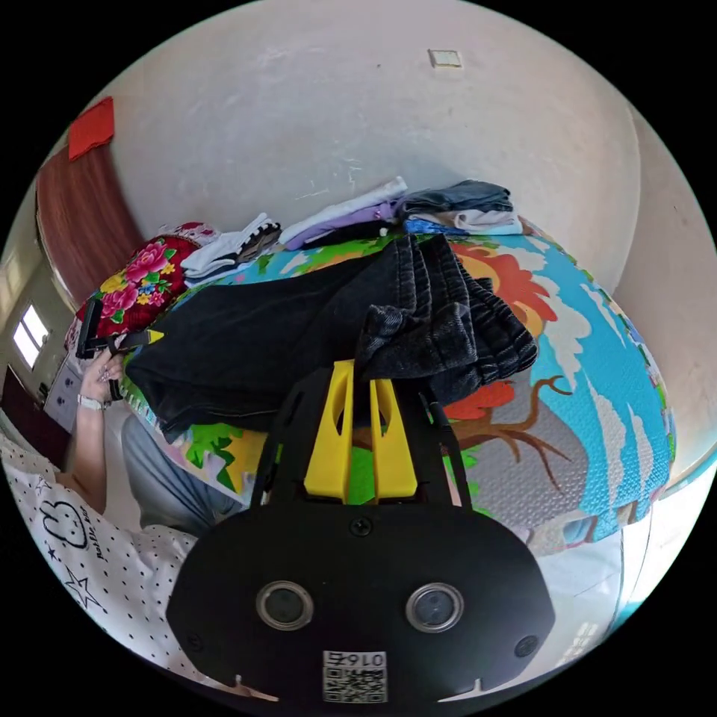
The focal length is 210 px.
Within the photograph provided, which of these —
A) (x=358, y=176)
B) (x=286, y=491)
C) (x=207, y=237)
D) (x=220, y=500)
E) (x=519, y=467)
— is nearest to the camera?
(x=286, y=491)

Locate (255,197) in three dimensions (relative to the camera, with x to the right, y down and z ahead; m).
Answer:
(-0.490, -0.773, 0.722)

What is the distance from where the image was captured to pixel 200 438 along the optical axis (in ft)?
0.72

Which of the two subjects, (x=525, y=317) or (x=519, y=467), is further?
(x=525, y=317)

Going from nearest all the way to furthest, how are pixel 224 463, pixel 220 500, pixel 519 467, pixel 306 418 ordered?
pixel 306 418, pixel 519 467, pixel 224 463, pixel 220 500

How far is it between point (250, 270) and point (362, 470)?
705 millimetres

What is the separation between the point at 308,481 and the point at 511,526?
166 mm

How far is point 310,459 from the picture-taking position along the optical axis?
0.07 metres

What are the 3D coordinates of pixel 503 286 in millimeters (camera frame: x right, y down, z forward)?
(234, -128, 286)

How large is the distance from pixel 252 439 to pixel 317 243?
23.32 inches

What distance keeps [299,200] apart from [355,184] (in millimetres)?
262

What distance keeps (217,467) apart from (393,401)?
0.23 m

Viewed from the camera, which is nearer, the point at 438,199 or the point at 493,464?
the point at 493,464

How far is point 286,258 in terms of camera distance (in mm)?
590

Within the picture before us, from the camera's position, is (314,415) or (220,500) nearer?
(314,415)

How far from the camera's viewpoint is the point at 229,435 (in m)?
0.21

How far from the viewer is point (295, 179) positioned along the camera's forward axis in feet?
2.16

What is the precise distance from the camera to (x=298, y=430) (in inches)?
2.99

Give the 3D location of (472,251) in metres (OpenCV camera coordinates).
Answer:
(0.244, -0.248, 0.386)

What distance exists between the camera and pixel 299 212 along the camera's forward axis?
30.60 inches

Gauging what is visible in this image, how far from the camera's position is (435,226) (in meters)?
0.48

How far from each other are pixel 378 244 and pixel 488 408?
49.1 cm

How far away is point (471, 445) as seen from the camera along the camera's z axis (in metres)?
0.16
